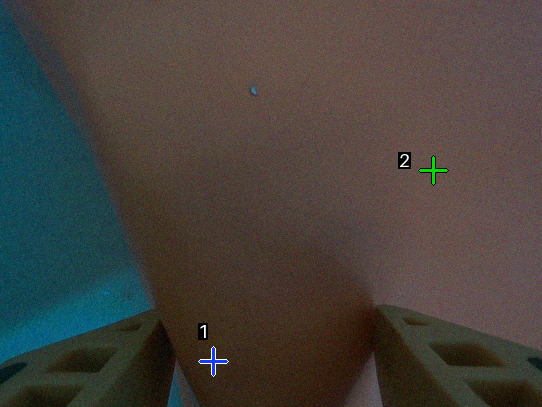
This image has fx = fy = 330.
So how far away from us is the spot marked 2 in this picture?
0.102 meters
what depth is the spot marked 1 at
0.084 meters
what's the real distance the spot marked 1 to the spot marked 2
0.084 meters
